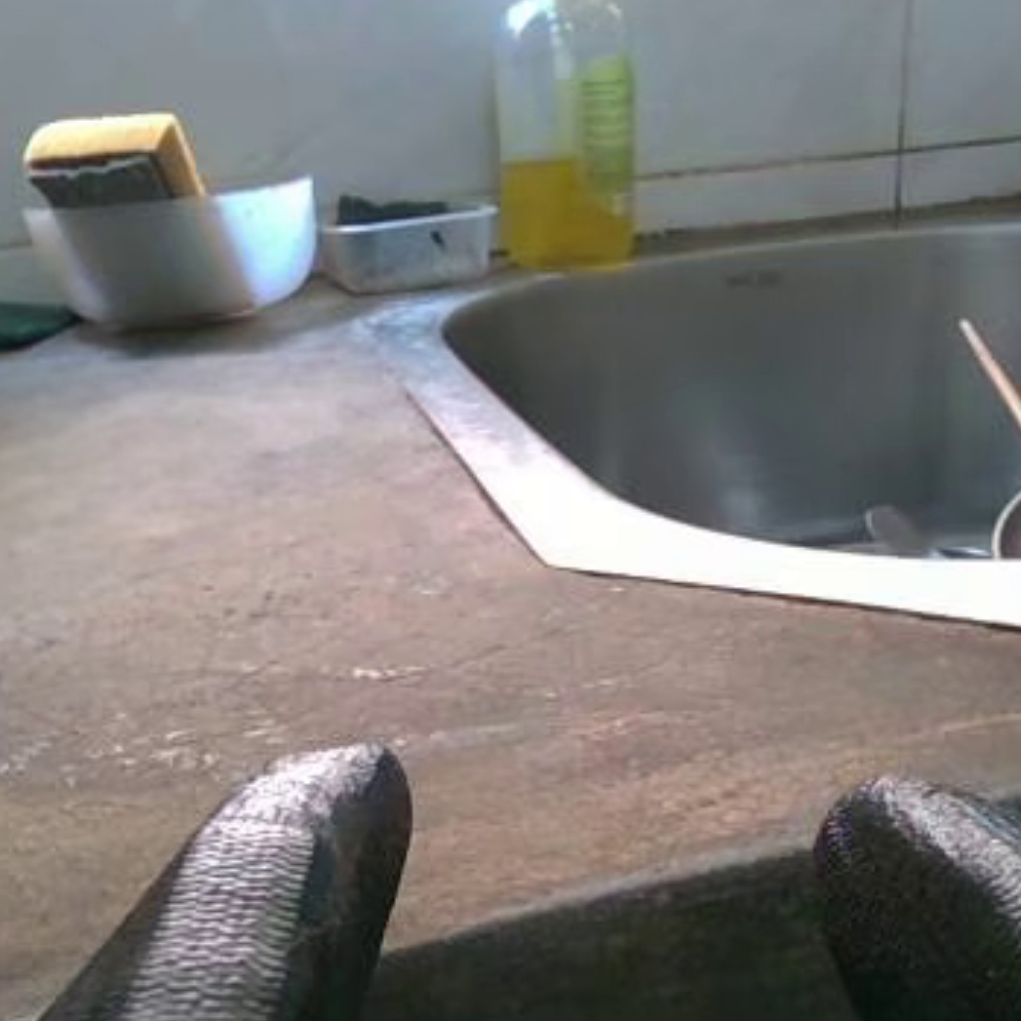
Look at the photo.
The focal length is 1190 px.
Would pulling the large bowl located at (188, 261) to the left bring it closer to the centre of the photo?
no
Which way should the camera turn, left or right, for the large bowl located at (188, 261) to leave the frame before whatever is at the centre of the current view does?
right
